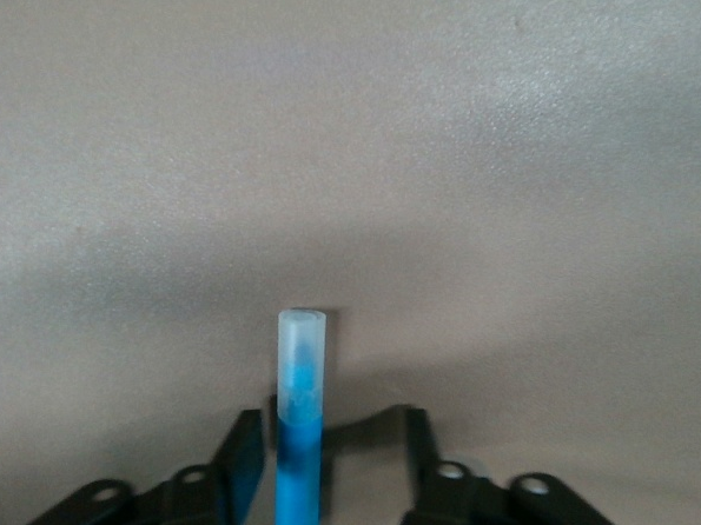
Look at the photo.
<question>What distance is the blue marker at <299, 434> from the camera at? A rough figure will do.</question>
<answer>0.15 m</answer>
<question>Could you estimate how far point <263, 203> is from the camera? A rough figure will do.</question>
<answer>0.15 m</answer>
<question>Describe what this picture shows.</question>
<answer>A robot gripper's black fingers are on either side of an upright blue object with a translucent top, in front of a plain, slightly shiny grey-beige surface.</answer>
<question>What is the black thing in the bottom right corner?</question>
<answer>A gripper finger</answer>
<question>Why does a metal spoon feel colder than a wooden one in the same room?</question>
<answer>Metal conducts heat away from your hand faster than wood does.</answer>
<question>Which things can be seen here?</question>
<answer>A blue marker-like object with a clear cap, two black gripper fingers and a plain greyish surface.</answer>
